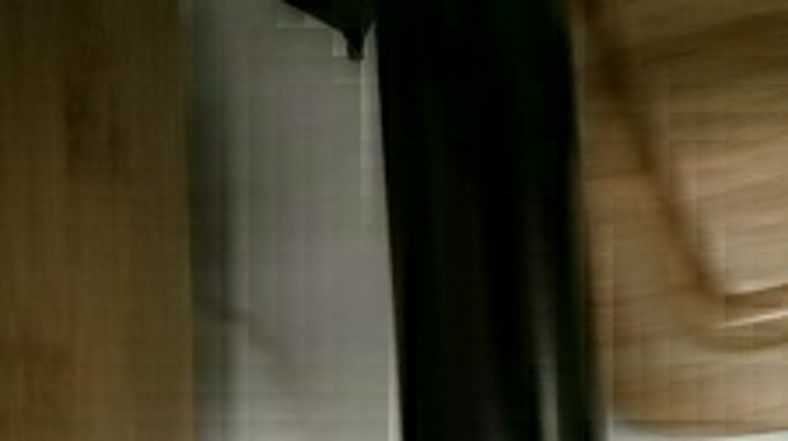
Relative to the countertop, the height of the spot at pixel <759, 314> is 1.6 cm.
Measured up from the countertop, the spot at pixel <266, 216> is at 0.0 cm.
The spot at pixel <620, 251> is 1.7 cm above the countertop.
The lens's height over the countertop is 19.9 cm.
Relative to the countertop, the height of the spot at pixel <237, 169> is 0.0 cm.
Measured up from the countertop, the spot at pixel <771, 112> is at 1.7 cm.
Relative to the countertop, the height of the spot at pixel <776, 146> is 1.7 cm.
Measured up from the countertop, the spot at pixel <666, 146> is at 1.7 cm.
